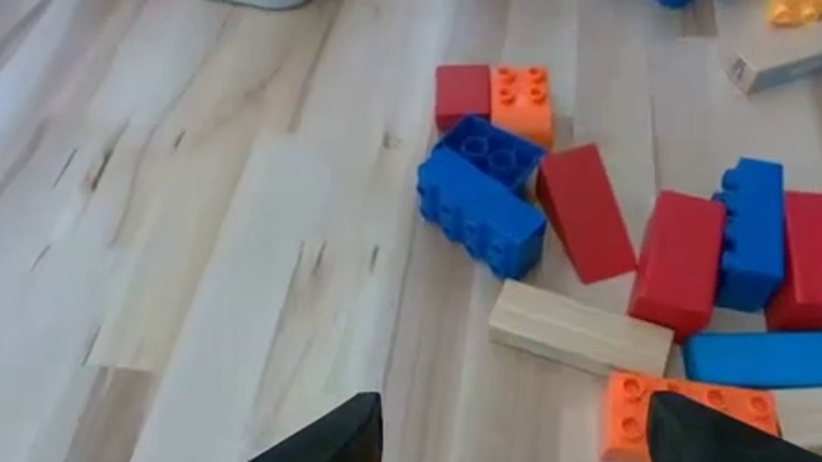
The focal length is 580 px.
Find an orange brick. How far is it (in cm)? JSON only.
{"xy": [520, 87], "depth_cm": 31.2}
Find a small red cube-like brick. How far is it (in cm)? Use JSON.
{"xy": [673, 293], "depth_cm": 23.9}
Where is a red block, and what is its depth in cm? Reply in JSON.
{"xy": [821, 302], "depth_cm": 23.5}
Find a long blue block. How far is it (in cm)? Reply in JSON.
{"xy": [756, 360], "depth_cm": 23.9}
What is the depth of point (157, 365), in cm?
26.0
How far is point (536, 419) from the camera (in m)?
0.24
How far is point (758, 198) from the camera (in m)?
0.26
